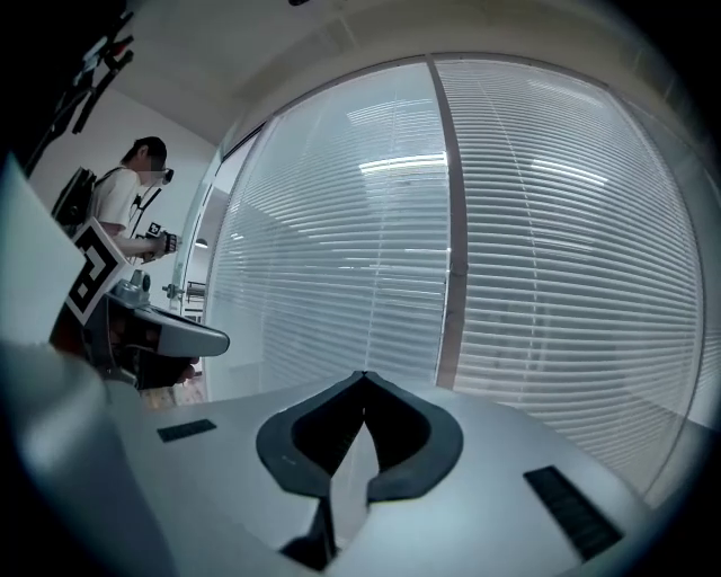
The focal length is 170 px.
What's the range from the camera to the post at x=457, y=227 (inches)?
11.8 in or so.
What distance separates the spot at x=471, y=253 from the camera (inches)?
Maybe 11.3 in.
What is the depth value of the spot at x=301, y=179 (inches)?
20.6 in.
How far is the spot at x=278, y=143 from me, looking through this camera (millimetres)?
I'd say 661 mm.
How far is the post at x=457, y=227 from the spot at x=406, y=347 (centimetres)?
approx 26.1 cm
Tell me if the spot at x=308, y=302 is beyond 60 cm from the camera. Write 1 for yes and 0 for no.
0
